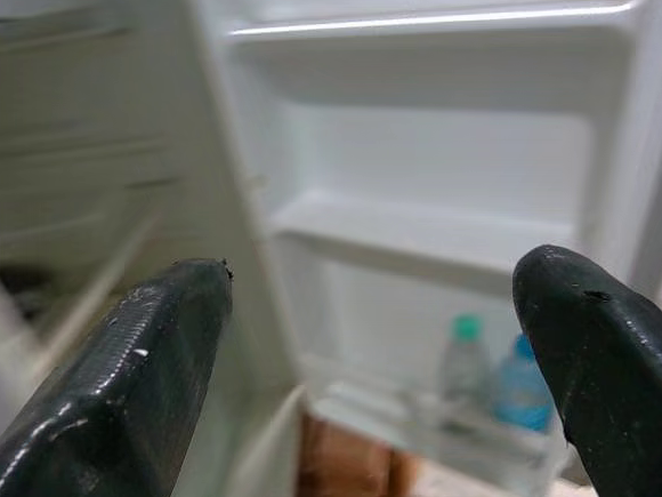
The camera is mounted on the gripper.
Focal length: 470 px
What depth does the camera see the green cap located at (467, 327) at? roughly 475 mm
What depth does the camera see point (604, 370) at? roughly 69 mm
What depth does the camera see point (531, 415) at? roughly 457 mm
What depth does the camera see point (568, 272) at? roughly 86 mm
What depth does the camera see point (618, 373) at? roughly 67 mm
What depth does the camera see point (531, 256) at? roughly 107 mm
